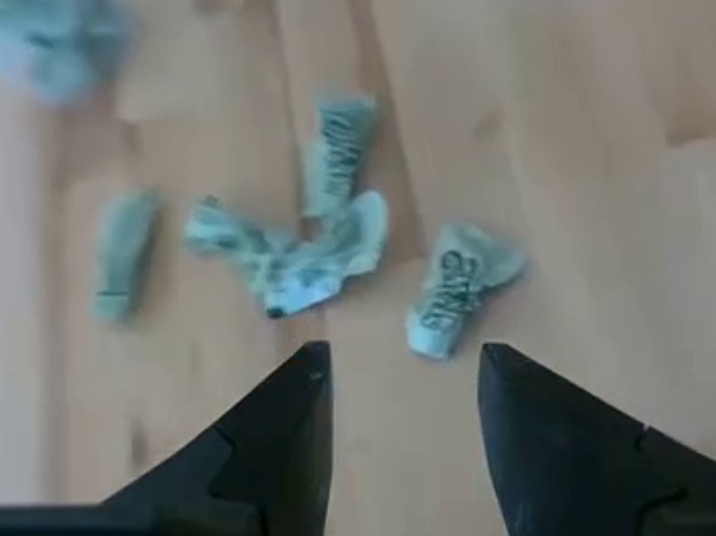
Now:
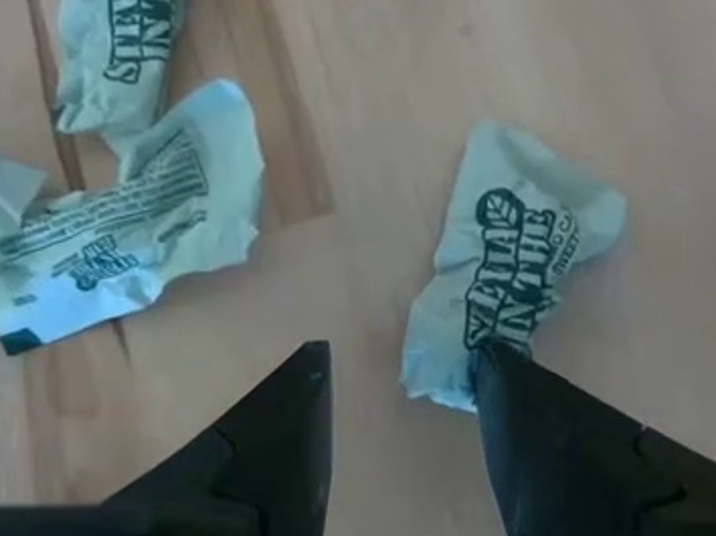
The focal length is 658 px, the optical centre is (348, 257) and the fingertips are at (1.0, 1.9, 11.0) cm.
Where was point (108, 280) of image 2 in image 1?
[315, 282]
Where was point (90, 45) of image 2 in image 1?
[318, 178]
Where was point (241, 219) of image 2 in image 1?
[374, 252]
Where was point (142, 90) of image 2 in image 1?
[339, 196]
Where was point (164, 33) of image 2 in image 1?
[352, 172]
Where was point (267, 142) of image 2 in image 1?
[394, 218]
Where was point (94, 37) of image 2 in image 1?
[320, 174]
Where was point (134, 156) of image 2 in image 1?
[333, 225]
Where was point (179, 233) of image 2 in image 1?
[348, 260]
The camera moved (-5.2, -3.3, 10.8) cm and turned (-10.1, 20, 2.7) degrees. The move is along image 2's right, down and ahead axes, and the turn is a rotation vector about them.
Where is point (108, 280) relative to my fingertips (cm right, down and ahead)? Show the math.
In image 1: (315, 282)
Lens distortion: small
With the camera's turn undone = (315, 282) rotated by (10.1, -20, -2.7) degrees = (67, 169)
Parallax in y = 169 − 280 = -111 px
Pixels from centre = 169 − 257 = -88 px
Depth = (focal length × move down − pixels from centre × move ahead) / parallax = (658 × (-3.3) − (-88) × 10.8) / (-111) = (-2171.4 − (-950.4)) / (-111) = -1221 / (-111) = 11.0 cm
Right of the camera = (x − centre x) × depth / focal length = (108 − 348) × 11.0 / 658 = -4.0 cm
Down from the camera = (y − centre y) × depth / focal length = (280 − 257) × 11.0 / 658 = 0.4 cm
Offset = (right, down, depth) − fingertips = (-4.0, 0.4, 11.0) − (1.0, 1.9, 11.0) = (-5.0, -1.5, 0.0) cm
If I closed now, would that point be between the fingertips? no
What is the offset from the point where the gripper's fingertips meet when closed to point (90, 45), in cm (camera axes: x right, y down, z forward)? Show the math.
In image 1: (318, 178)
Lens distortion: small, but there's too little parallax to triangulate reliably
Estimated depth ≈ 11.7 cm
Right of the camera = (x − centre x) × depth / focal length = (90 − 348) × 11.7 / 658 = -4.6 cm
Down from the camera = (y − centre y) × depth / focal length = (45 − 257) × 11.7 / 658 = -3.8 cm
Offset = (right, down, depth) − fingertips = (-4.6, -3.8, 11.7) − (1.0, 1.9, 11.0) = (-5.6, -5.7, 0.7) cm
If I closed now, would that point be between the fingertips? no
